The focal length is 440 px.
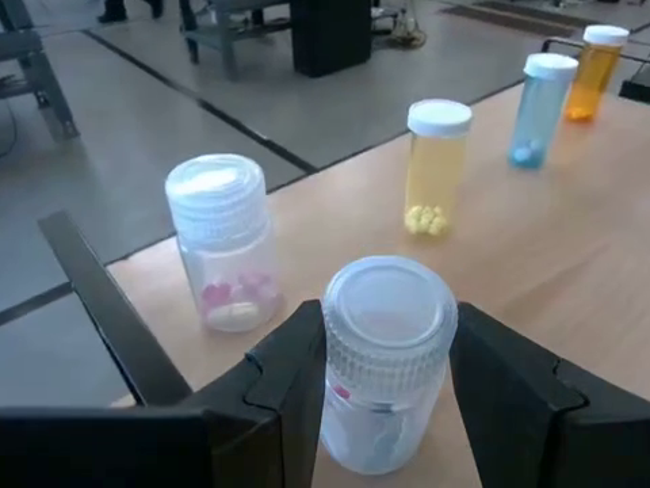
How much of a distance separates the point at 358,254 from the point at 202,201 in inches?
3.81

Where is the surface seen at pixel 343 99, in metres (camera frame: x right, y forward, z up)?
(0.123, 2.845, 0.933)

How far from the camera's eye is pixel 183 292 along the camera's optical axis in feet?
0.638

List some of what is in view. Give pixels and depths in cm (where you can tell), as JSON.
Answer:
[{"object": "wooden shelf", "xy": [623, 231], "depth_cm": 21.4}, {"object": "clear ribbed-cap bottle", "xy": [386, 358]}]

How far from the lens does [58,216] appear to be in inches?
7.18

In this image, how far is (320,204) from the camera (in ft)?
0.795

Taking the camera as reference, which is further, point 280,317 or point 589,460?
point 280,317

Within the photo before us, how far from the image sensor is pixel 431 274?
109 mm

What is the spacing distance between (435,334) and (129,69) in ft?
12.384

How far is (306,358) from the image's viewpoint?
0.076m

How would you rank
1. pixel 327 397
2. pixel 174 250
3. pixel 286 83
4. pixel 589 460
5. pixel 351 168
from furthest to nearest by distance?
pixel 286 83 → pixel 351 168 → pixel 174 250 → pixel 327 397 → pixel 589 460

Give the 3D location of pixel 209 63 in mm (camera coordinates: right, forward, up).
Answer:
(-885, 3443, 1392)

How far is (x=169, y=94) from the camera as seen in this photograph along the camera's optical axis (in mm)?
2954

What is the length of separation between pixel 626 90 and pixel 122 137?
2.463 metres

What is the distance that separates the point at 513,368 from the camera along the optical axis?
6.9 centimetres

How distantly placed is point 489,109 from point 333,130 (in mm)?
2216

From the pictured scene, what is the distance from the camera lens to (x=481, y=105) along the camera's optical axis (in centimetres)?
33.8

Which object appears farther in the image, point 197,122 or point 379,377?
point 197,122
